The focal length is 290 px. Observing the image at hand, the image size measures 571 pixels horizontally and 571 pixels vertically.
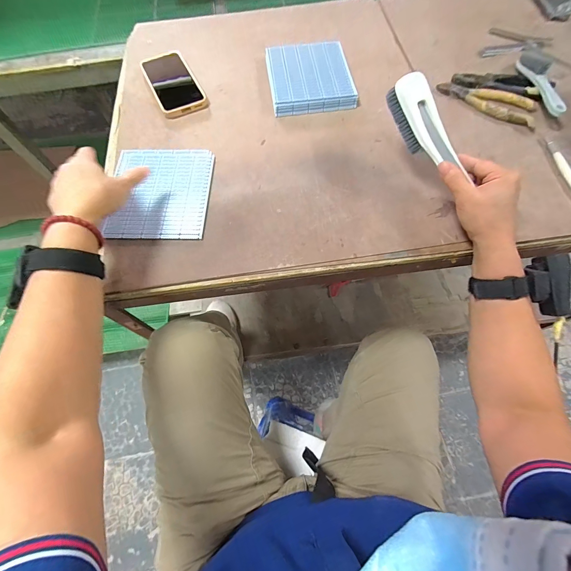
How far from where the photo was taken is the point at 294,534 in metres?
0.254

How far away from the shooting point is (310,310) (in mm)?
908

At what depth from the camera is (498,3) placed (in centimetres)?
63.6

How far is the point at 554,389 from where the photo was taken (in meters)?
0.325

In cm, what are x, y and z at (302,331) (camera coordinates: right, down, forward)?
(5.2, 13.7, 87.5)

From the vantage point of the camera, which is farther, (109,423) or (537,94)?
(109,423)

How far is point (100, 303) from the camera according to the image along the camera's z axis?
0.309 metres

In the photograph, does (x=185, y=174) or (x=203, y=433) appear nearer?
(x=203, y=433)

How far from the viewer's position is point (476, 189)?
34.6 centimetres

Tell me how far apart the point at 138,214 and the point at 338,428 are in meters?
0.483

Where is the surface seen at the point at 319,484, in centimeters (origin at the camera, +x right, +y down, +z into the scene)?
(4.7, 27.2, 40.0)

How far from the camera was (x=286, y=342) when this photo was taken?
2.810 ft

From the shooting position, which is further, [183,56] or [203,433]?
[183,56]

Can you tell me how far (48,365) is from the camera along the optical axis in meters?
0.247

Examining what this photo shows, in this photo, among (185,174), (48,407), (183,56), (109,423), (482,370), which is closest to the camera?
(48,407)

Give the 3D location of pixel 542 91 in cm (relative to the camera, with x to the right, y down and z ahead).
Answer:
(41.5, -31.4, 47.4)

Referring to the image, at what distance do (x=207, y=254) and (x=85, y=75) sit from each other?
0.647 metres

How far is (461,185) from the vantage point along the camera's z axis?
0.350 metres

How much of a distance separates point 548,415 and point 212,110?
63.6cm

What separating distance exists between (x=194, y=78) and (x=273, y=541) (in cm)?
67.8

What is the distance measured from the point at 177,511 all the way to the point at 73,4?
1.261 meters

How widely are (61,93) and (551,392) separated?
265.9 centimetres

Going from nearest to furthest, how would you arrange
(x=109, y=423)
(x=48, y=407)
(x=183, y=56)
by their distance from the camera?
(x=48, y=407) < (x=183, y=56) < (x=109, y=423)
